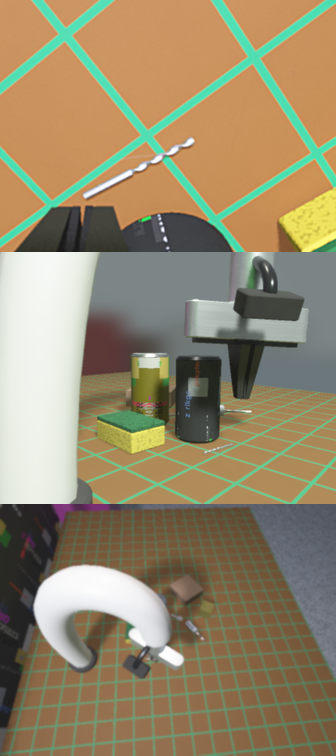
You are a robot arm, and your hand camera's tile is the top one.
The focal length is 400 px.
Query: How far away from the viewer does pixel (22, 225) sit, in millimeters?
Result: 183 mm
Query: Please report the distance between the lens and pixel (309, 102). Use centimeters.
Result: 18.5 cm
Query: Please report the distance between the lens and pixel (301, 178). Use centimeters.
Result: 19.8 cm
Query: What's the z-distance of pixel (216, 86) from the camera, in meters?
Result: 0.176 m
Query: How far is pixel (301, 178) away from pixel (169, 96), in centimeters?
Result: 7.6 cm
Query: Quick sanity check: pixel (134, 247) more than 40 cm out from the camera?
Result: No
